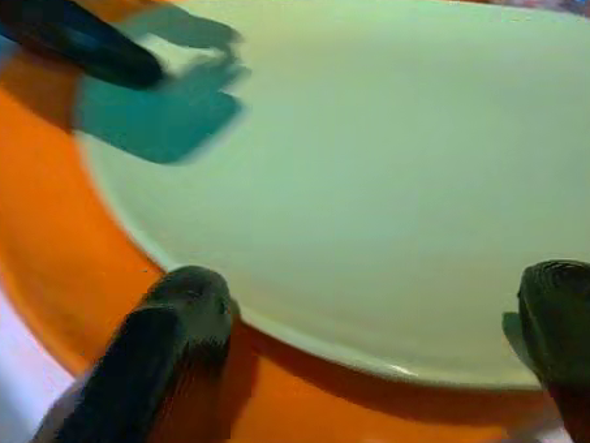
The camera depth at the orange plate at pixel [37, 213] is 13.4 cm.
The Euclidean distance from the surface at [132, 166] to the orange plate at pixel [37, 213] measures 3.0 cm.
The surface at [186, 387] has a depth from the camera of 7.2 cm.
The distance from the camera to the surface at [150, 12] is 21.2 cm.
